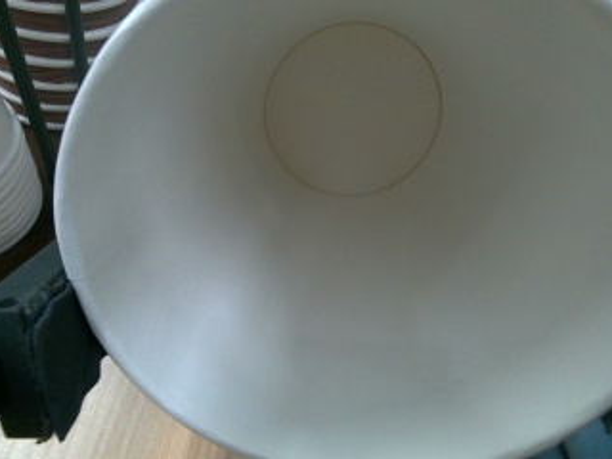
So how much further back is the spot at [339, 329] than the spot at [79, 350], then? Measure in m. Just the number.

0.023

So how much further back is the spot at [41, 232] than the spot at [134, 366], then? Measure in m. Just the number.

0.133

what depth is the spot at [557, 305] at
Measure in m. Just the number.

0.065

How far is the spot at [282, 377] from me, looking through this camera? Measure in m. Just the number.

0.071

